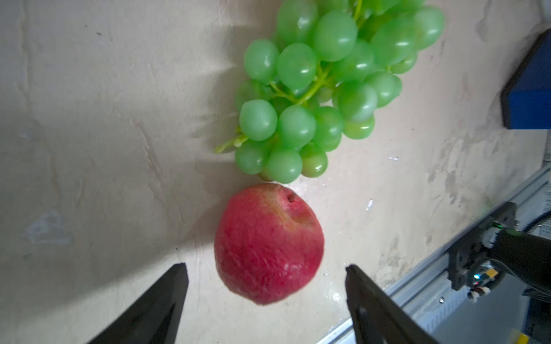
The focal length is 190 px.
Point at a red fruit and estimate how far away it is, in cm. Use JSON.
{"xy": [268, 241], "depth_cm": 8.5}
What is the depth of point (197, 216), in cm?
12.1
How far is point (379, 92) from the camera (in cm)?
10.1
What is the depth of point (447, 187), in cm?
24.5
